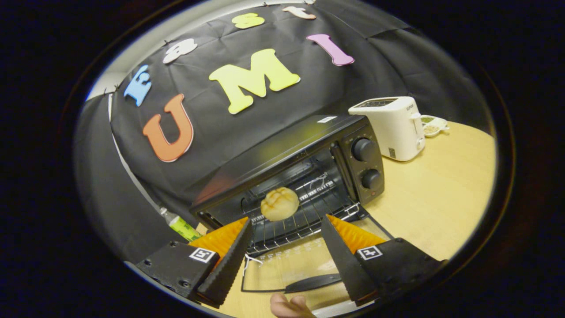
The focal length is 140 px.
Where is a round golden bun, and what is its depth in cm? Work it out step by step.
Location: (279, 203)
Opposite edges: (261, 211), (298, 197)
Size in pixels = sqrt((298 - 261)^2 + (211 - 197)^2) = 40 px
Real size ≈ 6.6 cm
Depth = focal length * real size / size in pixels = 140 * 6.6 / 40 = 23.1 cm
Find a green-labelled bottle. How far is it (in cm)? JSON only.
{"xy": [181, 224], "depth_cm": 32.1}
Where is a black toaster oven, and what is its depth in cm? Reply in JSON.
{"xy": [309, 145], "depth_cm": 17.3}
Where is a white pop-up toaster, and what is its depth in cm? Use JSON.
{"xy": [393, 126], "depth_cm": 23.6}
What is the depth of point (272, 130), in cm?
55.0
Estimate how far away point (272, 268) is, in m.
0.205
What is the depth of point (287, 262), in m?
0.208
